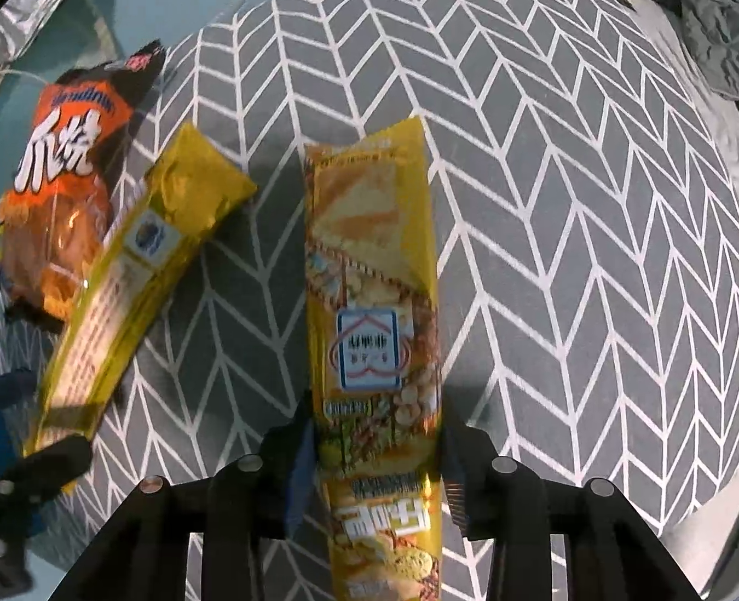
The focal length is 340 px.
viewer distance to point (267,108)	12.6 centimetres
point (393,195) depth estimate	9.7 centimetres
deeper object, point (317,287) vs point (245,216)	point (245,216)
